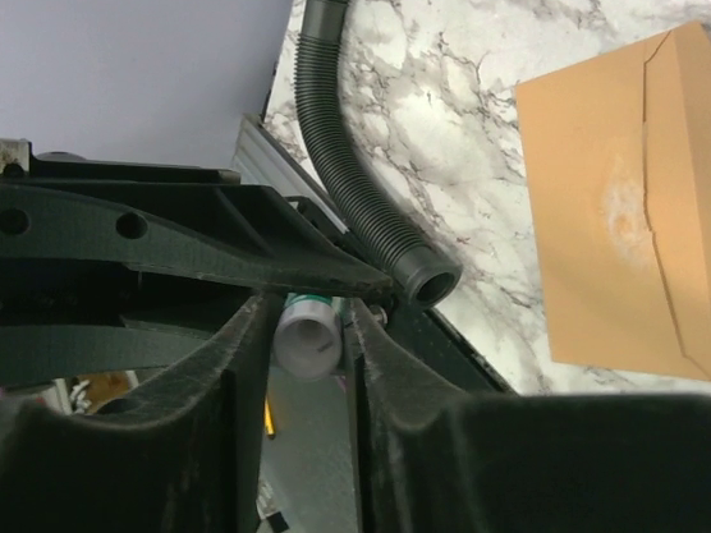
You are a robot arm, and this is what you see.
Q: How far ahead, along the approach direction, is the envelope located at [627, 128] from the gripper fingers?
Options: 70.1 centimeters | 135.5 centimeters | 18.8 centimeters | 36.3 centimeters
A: 18.8 centimeters
